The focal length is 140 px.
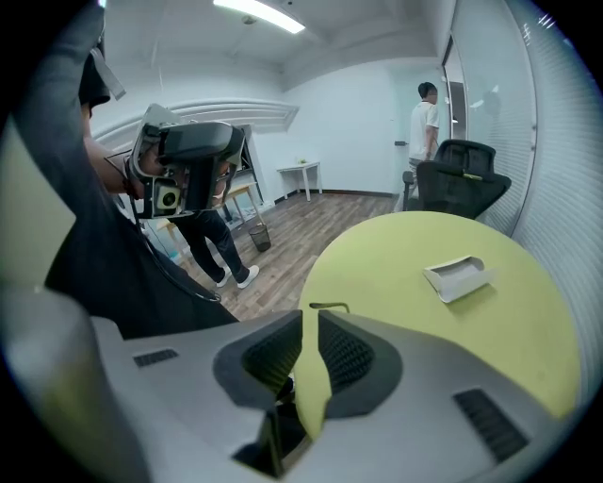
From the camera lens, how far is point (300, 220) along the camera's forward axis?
89.63 inches

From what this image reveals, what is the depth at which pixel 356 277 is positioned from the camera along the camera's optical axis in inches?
11.69

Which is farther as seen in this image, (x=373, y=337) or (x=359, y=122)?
(x=359, y=122)

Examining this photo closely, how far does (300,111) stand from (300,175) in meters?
1.476

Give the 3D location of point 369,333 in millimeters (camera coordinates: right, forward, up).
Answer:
(35, 66, -52)

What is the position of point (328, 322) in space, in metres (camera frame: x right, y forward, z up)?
(0.015, 0.091, -0.058)

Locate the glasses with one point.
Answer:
(326, 307)

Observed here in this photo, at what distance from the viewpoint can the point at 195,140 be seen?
0.089 metres

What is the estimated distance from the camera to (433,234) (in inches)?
13.94

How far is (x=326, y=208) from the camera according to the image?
2509 millimetres

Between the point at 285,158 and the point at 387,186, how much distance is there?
232.8cm

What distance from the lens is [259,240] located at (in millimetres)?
1688

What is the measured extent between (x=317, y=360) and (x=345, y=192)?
3200 millimetres

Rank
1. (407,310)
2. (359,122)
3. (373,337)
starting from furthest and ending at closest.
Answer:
1. (359,122)
2. (407,310)
3. (373,337)

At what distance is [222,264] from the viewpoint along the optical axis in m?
1.567

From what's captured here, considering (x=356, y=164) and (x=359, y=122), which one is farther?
(x=356, y=164)

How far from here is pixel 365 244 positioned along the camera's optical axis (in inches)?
15.12

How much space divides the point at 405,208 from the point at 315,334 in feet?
4.187
